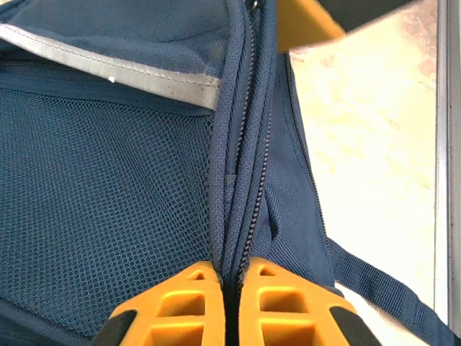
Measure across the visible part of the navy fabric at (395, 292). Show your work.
Physical size ≈ 2.4 cm
Endpoints: (384, 309), (402, 283)
Apparent size = √((402 - 384)² + (309 - 283)²) = 32 px
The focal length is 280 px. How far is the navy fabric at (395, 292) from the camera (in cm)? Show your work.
Distance = focal length × physical size / apparent size = 280 × 2.4 / 32 = 21.0 cm
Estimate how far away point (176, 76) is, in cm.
12.5
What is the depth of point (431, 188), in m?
0.26
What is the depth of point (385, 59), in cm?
32.9
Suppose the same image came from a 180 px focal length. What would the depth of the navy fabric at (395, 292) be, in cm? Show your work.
Distance = focal length × physical size / apparent size = 180 × 2.4 / 32 = 13.5 cm
